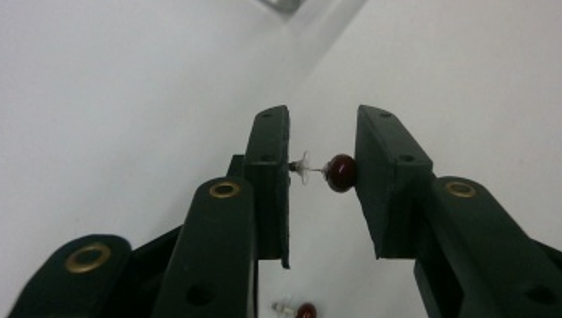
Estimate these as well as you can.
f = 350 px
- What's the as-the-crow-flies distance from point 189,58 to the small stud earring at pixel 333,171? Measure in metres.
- 0.115 metres.
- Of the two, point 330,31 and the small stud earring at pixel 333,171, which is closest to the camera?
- The small stud earring at pixel 333,171.
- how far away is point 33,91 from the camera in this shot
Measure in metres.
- 0.187 metres.
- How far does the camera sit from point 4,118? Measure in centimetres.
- 18.5 centimetres.
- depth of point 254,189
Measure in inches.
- 3.3 inches.
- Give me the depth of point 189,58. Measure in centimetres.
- 18.6 centimetres.
